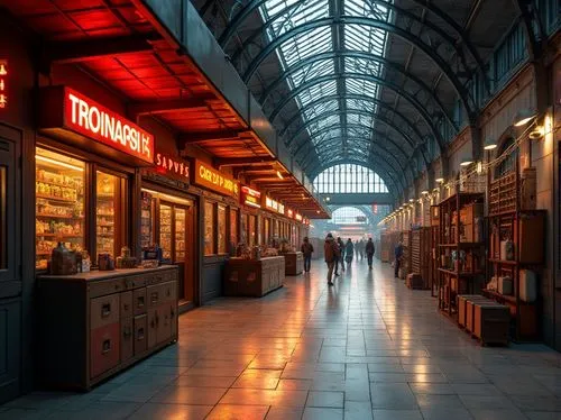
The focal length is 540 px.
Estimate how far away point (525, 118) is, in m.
7.336
